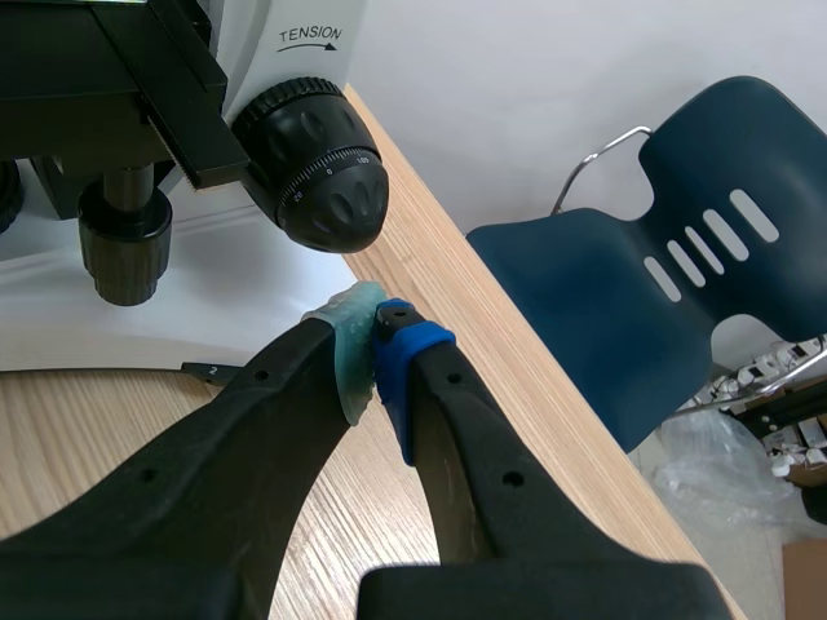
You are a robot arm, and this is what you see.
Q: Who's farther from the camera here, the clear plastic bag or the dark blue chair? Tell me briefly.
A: Farther: the clear plastic bag
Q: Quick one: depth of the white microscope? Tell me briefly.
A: Around 19 centimetres.
